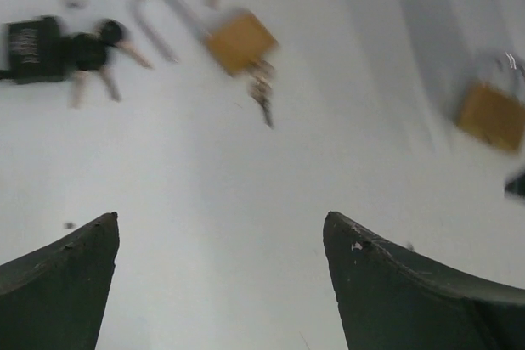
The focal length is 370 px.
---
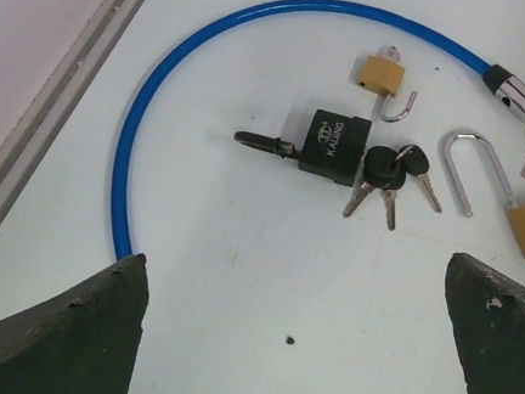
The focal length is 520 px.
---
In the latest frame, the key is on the right.
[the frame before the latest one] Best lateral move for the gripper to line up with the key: left.
